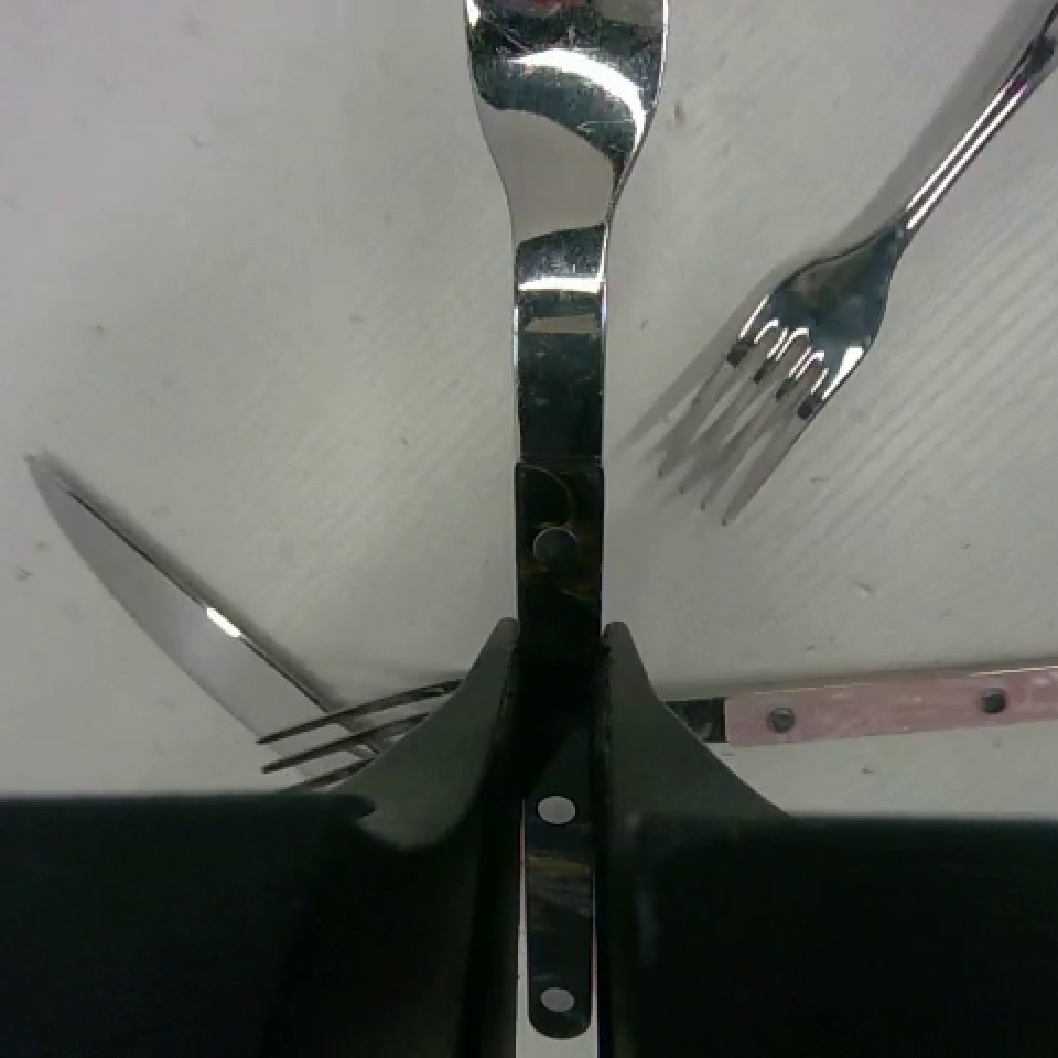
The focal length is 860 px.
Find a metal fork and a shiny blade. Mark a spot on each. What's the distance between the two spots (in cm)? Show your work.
Metal fork: pixel (807, 331), depth ≈ 16.9 cm
Shiny blade: pixel (230, 662), depth ≈ 19.2 cm
Offset in the image plane ≈ 14.2 cm
Depth offset = 19.2 − 16.9 = 2.3 cm
Total distance = √(offset in the image plane² + depth offset²) = √(14.2² + 2.3²) = 14.4 cm
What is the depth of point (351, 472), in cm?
18.0
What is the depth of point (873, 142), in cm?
16.0
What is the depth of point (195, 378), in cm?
17.6
